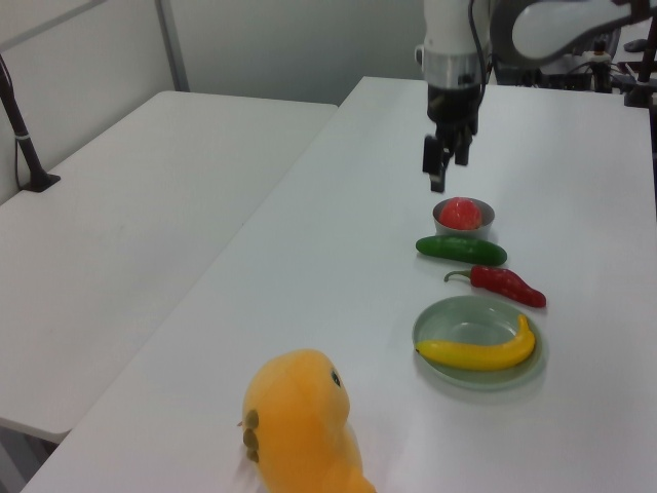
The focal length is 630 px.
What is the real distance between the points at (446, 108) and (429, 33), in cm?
10.7
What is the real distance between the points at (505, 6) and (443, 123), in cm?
20.9
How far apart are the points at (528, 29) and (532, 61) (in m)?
0.043
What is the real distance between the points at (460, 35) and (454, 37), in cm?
0.8
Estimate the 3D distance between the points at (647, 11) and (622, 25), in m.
0.028
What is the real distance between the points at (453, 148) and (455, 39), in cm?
16.6
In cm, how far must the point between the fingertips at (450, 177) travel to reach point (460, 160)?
4.4
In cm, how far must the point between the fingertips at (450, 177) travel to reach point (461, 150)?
5.0
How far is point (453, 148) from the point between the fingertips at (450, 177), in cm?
8.1
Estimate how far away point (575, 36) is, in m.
0.733
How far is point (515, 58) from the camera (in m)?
0.754
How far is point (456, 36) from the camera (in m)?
0.826
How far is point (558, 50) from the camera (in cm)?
74.3
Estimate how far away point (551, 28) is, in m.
0.720
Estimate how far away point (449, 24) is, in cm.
81.5
